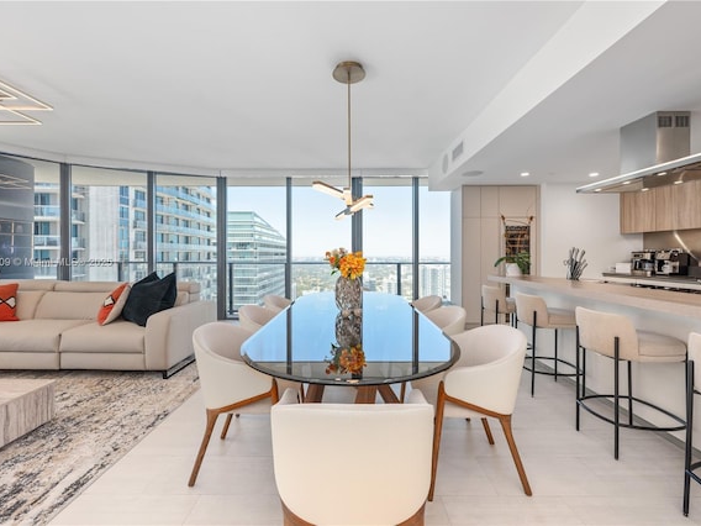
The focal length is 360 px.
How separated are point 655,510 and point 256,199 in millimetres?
5826

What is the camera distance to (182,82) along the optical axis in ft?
9.69

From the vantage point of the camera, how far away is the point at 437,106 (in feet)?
11.1

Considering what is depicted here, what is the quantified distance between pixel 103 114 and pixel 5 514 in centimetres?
352

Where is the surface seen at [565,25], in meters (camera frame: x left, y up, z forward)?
(-1.29, 1.43, 2.16)

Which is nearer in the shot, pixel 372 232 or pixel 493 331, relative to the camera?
pixel 493 331

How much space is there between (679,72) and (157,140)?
4.94 meters

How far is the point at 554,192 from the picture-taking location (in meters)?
5.42

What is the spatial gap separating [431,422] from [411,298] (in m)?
5.14

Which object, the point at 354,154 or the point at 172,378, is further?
the point at 354,154

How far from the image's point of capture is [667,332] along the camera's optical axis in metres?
2.20

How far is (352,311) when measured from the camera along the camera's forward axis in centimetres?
249

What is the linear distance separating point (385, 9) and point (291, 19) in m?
0.56

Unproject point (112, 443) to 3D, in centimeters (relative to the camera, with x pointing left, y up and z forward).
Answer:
(146, -111, 221)

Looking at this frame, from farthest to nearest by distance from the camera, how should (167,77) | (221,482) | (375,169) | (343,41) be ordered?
(375,169) → (167,77) → (343,41) → (221,482)

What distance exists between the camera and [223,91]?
312cm

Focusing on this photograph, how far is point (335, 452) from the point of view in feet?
3.46

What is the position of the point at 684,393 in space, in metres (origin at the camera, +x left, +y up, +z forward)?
(-1.96, -0.76, 2.12)

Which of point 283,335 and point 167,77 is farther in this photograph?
point 167,77

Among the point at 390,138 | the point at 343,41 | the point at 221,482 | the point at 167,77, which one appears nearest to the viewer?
the point at 221,482

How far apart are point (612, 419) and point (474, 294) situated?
3.09 metres

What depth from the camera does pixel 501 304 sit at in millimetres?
3707

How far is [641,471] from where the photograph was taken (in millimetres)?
1942
